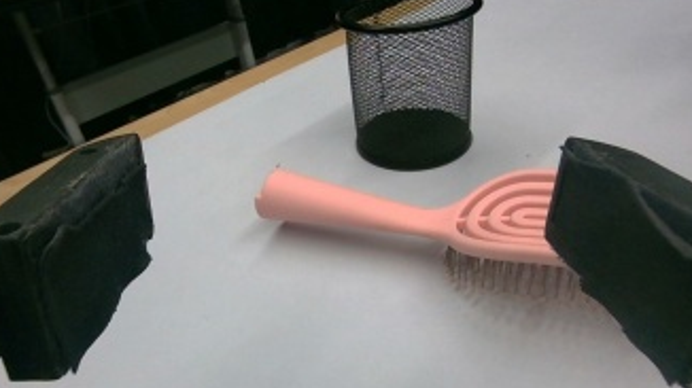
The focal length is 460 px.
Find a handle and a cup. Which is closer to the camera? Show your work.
Handle: at (302, 200), depth ≈ 25.5 cm
Cup: at (395, 124), depth ≈ 30.4 cm
Depths: 25.5 < 30.4
Closer: handle
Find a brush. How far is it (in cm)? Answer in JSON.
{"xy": [502, 259], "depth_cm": 20.4}
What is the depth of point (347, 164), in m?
0.33
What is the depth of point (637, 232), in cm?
7.2
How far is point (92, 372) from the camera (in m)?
0.21
